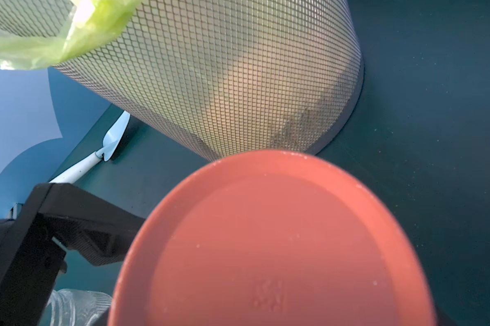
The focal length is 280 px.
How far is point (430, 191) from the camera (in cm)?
20.3
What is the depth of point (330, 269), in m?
0.068
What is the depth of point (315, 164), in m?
0.079
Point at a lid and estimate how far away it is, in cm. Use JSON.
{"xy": [273, 299], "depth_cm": 6.6}
